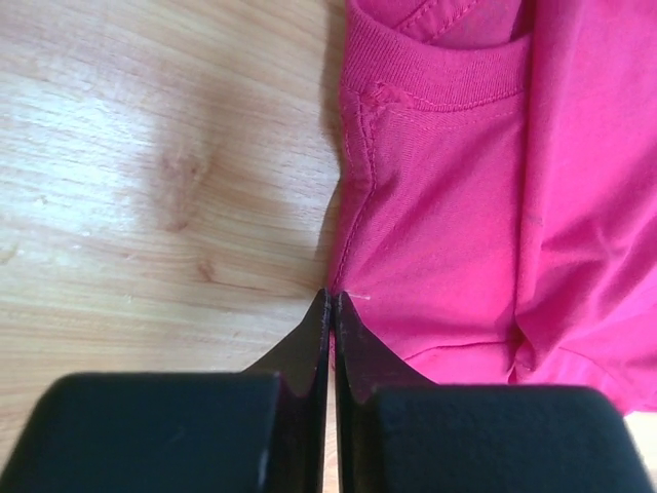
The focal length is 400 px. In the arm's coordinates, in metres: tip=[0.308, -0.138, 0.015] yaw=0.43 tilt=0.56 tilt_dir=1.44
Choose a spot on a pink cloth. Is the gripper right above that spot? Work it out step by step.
Pink cloth: at (496, 256)
Spot straight below the gripper: (328, 298)
Gap right in the picture ≈ 0.074 m
Gap up in the picture ≈ 0.009 m
Picture right, in the arm's axes = (cos(yaw), sin(yaw)) = (cos(0.43), sin(0.43)) = (0.909, 0.417)
Picture up, in the arm's axes = (-sin(yaw), cos(yaw)) = (-0.417, 0.909)
Move = gap right × picture right + gap up × picture up = 0.074 × (0.909, 0.417) + 0.009 × (-0.417, 0.909) = (0.064, 0.039) m
Target = tip + move = (0.308, -0.138) + (0.064, 0.039) = (0.372, -0.099) m
Length of the move = √(0.064² + 0.039²) = 0.075 m
Lined up (within 0.02 m)? 0.075 ≥ 0.02, so no
